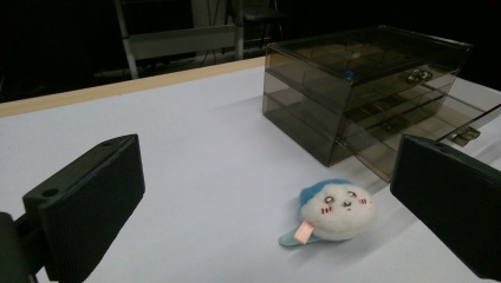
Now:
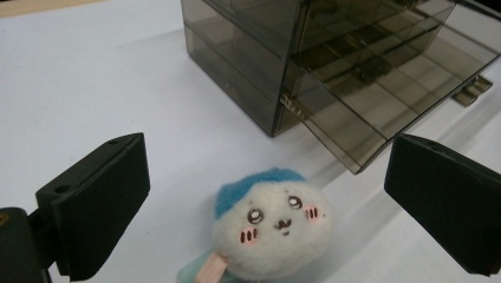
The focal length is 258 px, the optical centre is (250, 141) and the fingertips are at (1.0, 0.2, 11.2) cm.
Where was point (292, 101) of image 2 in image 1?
[343, 142]
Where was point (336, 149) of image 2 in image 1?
[379, 172]
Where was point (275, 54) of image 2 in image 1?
[333, 112]
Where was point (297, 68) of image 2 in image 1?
[346, 120]
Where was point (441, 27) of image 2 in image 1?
[446, 97]
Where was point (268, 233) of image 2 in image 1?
[338, 208]
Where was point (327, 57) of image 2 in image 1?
[363, 115]
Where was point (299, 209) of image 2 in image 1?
[355, 198]
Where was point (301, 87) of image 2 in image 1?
[348, 133]
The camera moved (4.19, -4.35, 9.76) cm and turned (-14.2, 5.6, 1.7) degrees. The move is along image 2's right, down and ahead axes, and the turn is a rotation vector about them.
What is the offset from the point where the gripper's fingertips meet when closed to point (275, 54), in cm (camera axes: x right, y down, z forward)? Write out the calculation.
Match in image 1: (333, 112)
Lens distortion: small
Without the rotation = (333, 112) rotated by (14.2, -5.6, -1.7) degrees = (308, 43)
Parallax in x = 308 - 275 = 33 px
Pixels from centre = 308 - 250 = 58 px
Depth = (focal length · move right - pixels from centre · move ahead) / parallax = (258 · 4.19 - 58 · 9.76) / 33 = (1081.02 - 566.08) / 33 = 514.94 / 33 = 15.6 cm
Right of the camera = (x - centre x) · depth / focal length = (275 - 250) · 15.6 / 258 = 1.5 cm
Down from the camera = (y - centre y) · depth / focal length = (54 - 141) · 15.6 / 258 = -5.3 cm
From the fingertips = (right, down, depth) - fingertips = (1.5, -5.3, 15.6) - (1.0, 0.2, 11.2) = (0.5, -5.5, 4.4) cm
Between the fingers? no
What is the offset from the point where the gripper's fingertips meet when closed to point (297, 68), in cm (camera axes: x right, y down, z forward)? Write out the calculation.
Match in image 1: (346, 120)
Lens distortion: small
Without the rotation = (346, 120) rotated by (14.2, -5.6, -1.7) degrees = (321, 52)
Parallax in x = 321 - 297 = 24 px
Pixels from centre = 321 - 250 = 71 px
Depth = (focal length · move right - pixels from centre · move ahead) / parallax = (258 · 4.19 - 71 · 9.76) / 24 = (1081.02 - 692.96) / 24 = 388.06 / 24 = 16.2 cm
Right of the camera = (x - centre x) · depth / focal length = (297 - 250) · 16.2 / 258 = 3.0 cm
Down from the camera = (y - centre y) · depth / focal length = (68 - 141) · 16.2 / 258 = -4.6 cm
From the fingertips = (right, down, depth) - fingertips = (3.0, -4.6, 16.2) - (1.0, 0.2, 11.2) = (2.0, -4.8, 5.0) cm
Between the fingers? no
